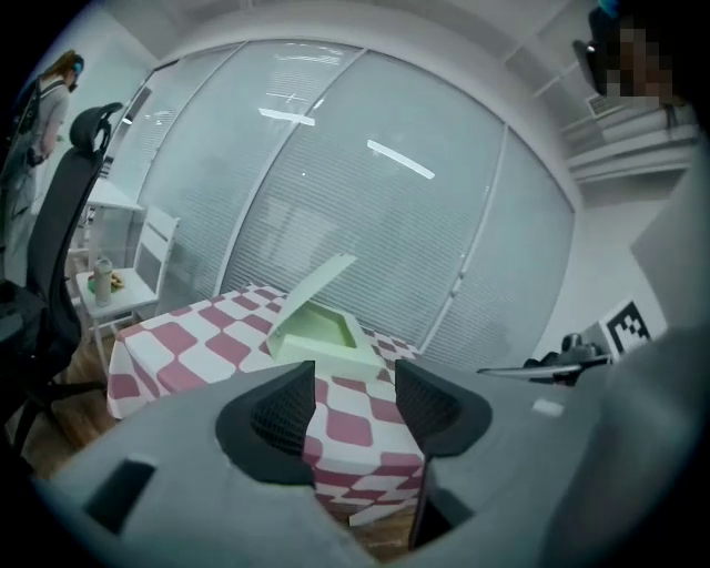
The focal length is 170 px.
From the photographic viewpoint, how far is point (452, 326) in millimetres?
805

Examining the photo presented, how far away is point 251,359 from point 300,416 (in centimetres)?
28.1

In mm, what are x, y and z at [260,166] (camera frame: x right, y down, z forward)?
(-472, -568, 663)

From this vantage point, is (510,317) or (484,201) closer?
(484,201)

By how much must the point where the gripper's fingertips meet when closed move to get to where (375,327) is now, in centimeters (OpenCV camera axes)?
(8.8, 17.2, 69.3)

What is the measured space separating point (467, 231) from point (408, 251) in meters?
0.351

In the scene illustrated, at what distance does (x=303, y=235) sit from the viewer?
2.410 ft

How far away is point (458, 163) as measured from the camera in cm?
70.4

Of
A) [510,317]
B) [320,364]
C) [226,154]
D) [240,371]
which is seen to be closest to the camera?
[240,371]

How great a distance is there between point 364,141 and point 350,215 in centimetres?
39.7

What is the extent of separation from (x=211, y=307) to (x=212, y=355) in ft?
0.590

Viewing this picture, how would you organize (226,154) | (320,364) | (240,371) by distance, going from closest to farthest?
1. (240,371)
2. (320,364)
3. (226,154)

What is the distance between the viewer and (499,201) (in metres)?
0.735

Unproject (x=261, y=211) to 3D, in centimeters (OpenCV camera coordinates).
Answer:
(-45.4, -34.0, 70.7)

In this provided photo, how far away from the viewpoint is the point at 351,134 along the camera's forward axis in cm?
66.9

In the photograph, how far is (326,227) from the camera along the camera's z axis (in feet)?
2.408

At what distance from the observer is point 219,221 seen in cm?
68.9

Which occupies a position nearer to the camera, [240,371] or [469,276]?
[240,371]

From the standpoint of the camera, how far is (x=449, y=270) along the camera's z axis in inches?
30.69

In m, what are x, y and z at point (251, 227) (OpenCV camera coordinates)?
(-0.508, -0.263, 0.716)

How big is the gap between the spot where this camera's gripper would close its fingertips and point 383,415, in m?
0.286

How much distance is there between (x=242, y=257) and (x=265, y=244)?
145mm

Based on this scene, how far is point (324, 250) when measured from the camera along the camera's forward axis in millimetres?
748

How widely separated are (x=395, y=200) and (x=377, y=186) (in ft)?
0.339

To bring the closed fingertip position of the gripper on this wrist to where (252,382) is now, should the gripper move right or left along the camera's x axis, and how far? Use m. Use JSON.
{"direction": "left", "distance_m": 0.053}

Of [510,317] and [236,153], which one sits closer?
[236,153]

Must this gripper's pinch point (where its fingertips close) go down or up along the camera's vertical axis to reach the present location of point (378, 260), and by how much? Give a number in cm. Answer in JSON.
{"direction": "up", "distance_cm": 15.4}
